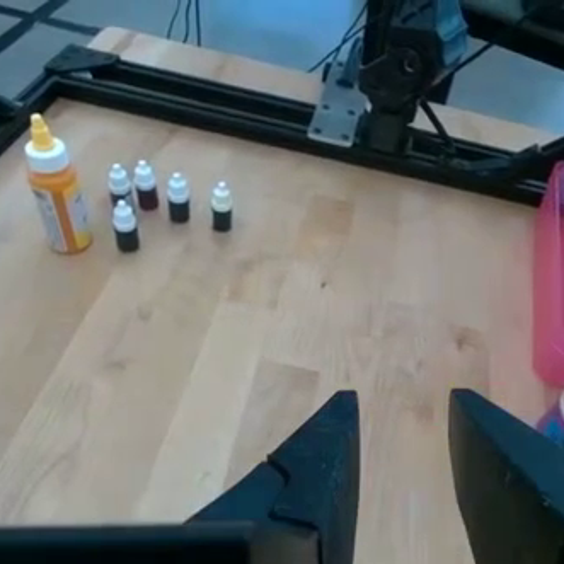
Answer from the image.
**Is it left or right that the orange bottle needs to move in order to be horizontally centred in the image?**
right

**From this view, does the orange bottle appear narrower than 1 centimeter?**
no

